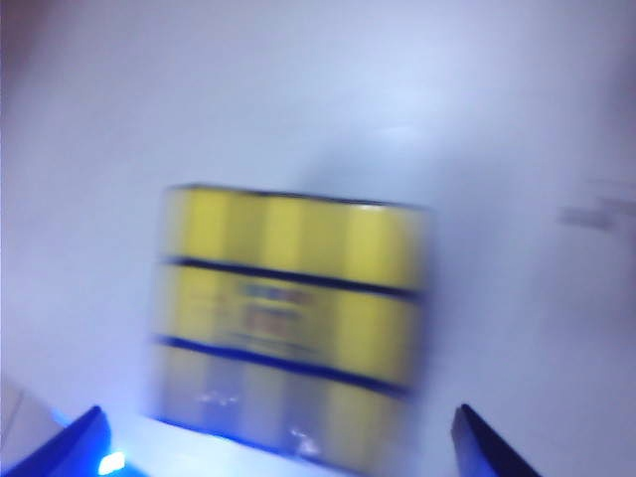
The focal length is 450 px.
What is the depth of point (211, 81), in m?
0.181
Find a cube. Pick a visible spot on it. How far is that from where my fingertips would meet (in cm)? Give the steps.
Where the fingertips would meet: at (281, 412), depth ≈ 9.6 cm
Cube: at (288, 329), depth ≈ 10.3 cm
Forward = object depth - fingertip depth = 10.3 - 9.6 = 0.7 cm
Right of the fingertips ≈ 0.1 cm
Down from the fingertips ≈ -1.6 cm
Distance = √(forward² + right² + down²) = √(0.7² + 0.1² + (-1.6)²) = 1.7 cm
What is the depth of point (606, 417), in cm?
13.4
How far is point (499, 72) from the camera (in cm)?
15.3
